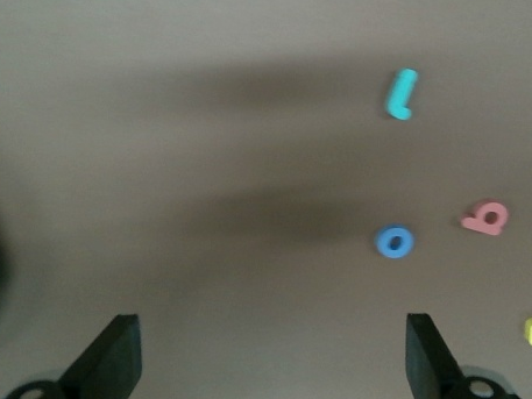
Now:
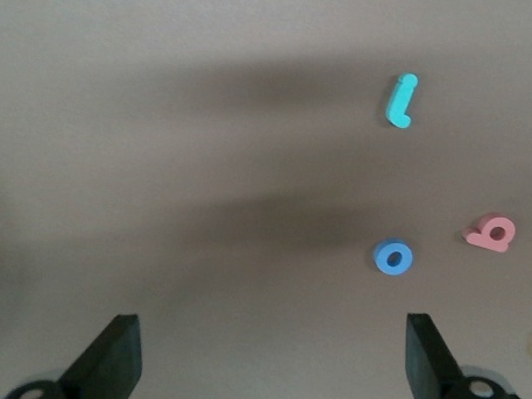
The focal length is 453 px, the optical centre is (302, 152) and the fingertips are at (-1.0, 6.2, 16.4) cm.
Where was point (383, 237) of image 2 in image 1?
[384, 222]
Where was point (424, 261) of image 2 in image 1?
[423, 244]
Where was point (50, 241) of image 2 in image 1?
[70, 231]
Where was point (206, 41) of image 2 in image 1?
[220, 40]
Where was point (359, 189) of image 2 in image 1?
[361, 177]
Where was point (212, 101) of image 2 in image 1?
[223, 98]
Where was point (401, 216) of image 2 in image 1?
[401, 203]
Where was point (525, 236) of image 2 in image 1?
[517, 220]
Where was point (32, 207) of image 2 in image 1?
[53, 198]
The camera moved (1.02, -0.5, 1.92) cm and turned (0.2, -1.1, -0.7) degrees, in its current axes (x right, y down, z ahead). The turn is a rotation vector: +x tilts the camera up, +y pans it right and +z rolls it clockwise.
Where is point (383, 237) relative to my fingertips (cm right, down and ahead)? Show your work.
Same point in image 1: (384, 222)
Lens distortion: small
Without the rotation = (384, 222) rotated by (-0.2, 1.1, 0.7) degrees = (392, 225)
Disparity in y = 225 - 237 = -12 px
Pixels from centre = 225 - 152 = 73 px
Depth = (focal length × move down - pixels from centre × move ahead) / disparity = (453 × (-0.5) - 73 × 1.92) / (-12) = (-226.5 - 140.16) / (-12) = -366.66 / (-12) = 30.6 cm
Right of the camera = (x - centre x) × depth / focal length = (383 - 302) × 30.6 / 453 = 5.5 cm
Down from the camera = (y - centre y) × depth / focal length = (237 - 152) × 30.6 / 453 = 5.7 cm
Offset = (right, down, depth) - fingertips = (5.5, 5.7, 30.6) - (-1.0, 6.2, 16.4) = (6.5, -0.5, 14.2) cm
Is that point where the fingertips would close? no
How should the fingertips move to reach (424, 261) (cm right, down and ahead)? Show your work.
Same point in image 1: (423, 244)
Lens distortion: small, but the parallax is too slight for a reliable depth
Depth ≈ 31.7 cm
Right of the camera = (x - centre x) × depth / focal length = (424 - 302) × 31.7 / 453 = 8.5 cm
Down from the camera = (y - centre y) × depth / focal length = (261 - 152) × 31.7 / 453 = 7.6 cm
Offset = (right, down, depth) - fingertips = (8.5, 7.6, 31.7) - (-1.0, 6.2, 16.4) = (9.5, 1.4, 15.3) cm
Is that point where the fingertips would close? no
